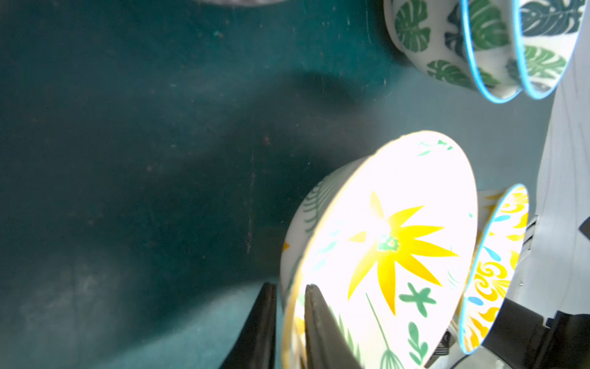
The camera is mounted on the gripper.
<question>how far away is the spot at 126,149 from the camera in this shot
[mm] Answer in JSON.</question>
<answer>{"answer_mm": 76}</answer>
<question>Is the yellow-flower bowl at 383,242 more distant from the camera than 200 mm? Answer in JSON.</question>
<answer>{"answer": false}</answer>
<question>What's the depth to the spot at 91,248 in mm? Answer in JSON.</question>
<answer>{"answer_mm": 76}</answer>
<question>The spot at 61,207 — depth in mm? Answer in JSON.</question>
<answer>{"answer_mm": 70}</answer>
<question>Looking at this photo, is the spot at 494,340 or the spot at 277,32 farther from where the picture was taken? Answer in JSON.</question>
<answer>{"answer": "spot at 494,340"}</answer>
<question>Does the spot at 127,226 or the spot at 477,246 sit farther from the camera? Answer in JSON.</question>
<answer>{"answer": "spot at 477,246"}</answer>
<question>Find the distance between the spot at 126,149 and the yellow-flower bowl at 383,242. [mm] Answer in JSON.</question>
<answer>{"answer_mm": 149}</answer>
